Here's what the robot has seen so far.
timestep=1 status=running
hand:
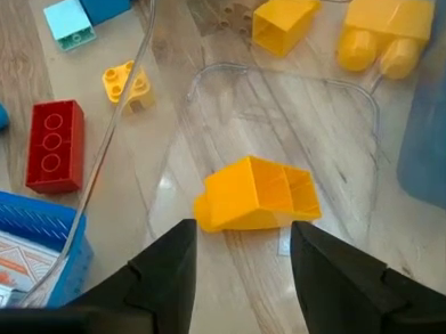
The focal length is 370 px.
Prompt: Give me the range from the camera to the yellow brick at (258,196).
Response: around 0.199 meters

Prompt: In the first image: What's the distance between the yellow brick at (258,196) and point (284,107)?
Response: around 0.113 meters

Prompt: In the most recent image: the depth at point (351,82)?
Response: around 0.297 meters

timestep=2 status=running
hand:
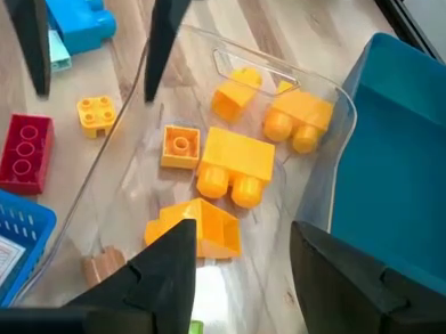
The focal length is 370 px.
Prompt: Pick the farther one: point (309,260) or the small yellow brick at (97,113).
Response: the small yellow brick at (97,113)

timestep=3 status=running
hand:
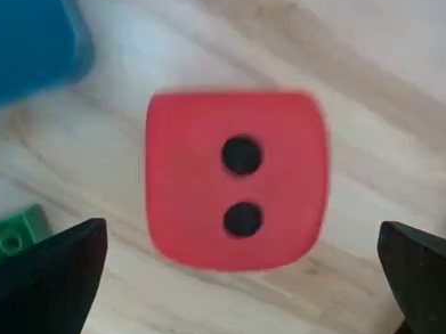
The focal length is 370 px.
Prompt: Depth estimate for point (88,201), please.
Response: around 0.236 meters

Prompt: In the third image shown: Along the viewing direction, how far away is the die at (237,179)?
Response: around 0.157 meters

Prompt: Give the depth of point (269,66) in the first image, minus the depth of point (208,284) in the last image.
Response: 0.055 meters

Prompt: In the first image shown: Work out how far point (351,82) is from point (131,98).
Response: around 0.173 meters

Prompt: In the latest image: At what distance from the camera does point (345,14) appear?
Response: around 0.228 meters

